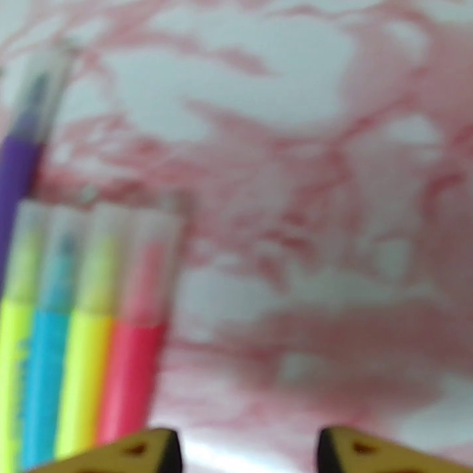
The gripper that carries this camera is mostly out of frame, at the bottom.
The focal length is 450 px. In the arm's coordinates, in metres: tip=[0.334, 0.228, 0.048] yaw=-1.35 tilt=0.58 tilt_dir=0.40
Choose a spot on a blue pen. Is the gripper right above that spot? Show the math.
Blue pen: pixel (61, 264)
Going straight down, the gripper lands at: (273, 398)
Offset right in the image ≈ -0.070 m
Offset up in the image ≈ 0.043 m
Image right, in the arm's axes = (cos(yaw), sin(yaw)) = (cos(-1.35), sin(-1.35)) = (0.219, -0.976)
Image up, in the arm's axes = (-sin(yaw), cos(yaw)) = (0.976, 0.219)
Move = offset right · image right + offset up · image up = -0.070 · (0.219, -0.976) + 0.043 · (0.976, 0.219) = (0.027, 0.078) m
New position = tip + move = (0.334, 0.228) + (0.027, 0.078) = (0.361, 0.306) m
Length of the move = √(0.027² + 0.078²) = 0.083 m
Lined up (within 0.02 m)? 0.083 ≥ 0.02, so no
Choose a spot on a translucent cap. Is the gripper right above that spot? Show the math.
Translucent cap: pixel (31, 219)
Going straight down, the gripper lands at: (273, 398)
Offset right in the image ≈ -0.083 m
Offset up in the image ≈ 0.060 m
Image right, in the arm's axes = (cos(yaw), sin(yaw)) = (cos(-1.35), sin(-1.35)) = (0.219, -0.976)
Image up, in the arm's axes = (-sin(yaw), cos(yaw)) = (0.976, 0.219)
Move = offset right · image right + offset up · image up = -0.083 · (0.219, -0.976) + 0.060 · (0.976, 0.219) = (0.040, 0.094) m
New position = tip + move = (0.334, 0.228) + (0.040, 0.094) = (0.374, 0.322) m
Length of the move = √(0.040² + 0.094²) = 0.102 m
Lined up (within 0.02 m)? 0.102 ≥ 0.02, so no
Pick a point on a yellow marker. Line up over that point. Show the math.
Yellow marker: pixel (93, 317)
Going straight down, the gripper lands at: (273, 398)
Offset right in the image ≈ -0.056 m
Offset up in the image ≈ 0.027 m
Image right, in the arm's axes = (cos(yaw), sin(yaw)) = (cos(-1.35), sin(-1.35)) = (0.219, -0.976)
Image up, in the arm's axes = (-sin(yaw), cos(yaw)) = (0.976, 0.219)
Move = offset right · image right + offset up · image up = -0.056 · (0.219, -0.976) + 0.027 · (0.976, 0.219) = (0.014, 0.061) m
New position = tip + move = (0.334, 0.228) + (0.014, 0.061) = (0.348, 0.289) m
Length of the move = √(0.014² + 0.061²) = 0.063 m
Already lined up (within 0.02 m)? 0.063 ≥ 0.02, so no
